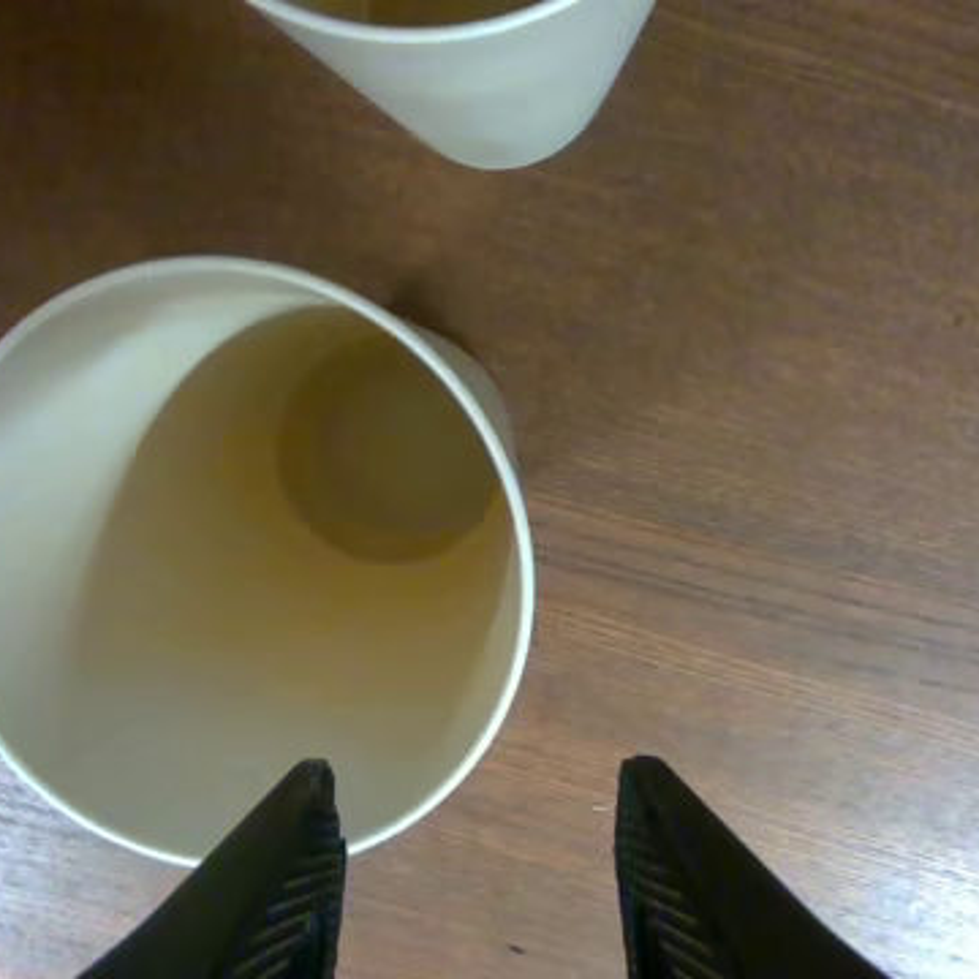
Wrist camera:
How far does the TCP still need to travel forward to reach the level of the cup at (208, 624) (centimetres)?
Around 9.3 centimetres
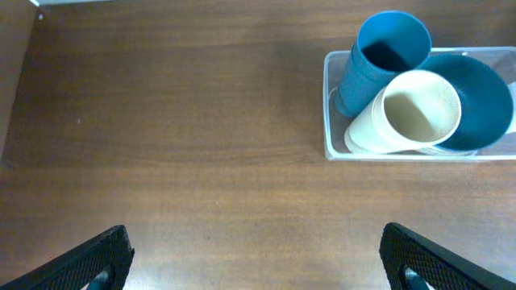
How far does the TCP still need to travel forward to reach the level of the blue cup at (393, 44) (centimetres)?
Around 34.4 centimetres
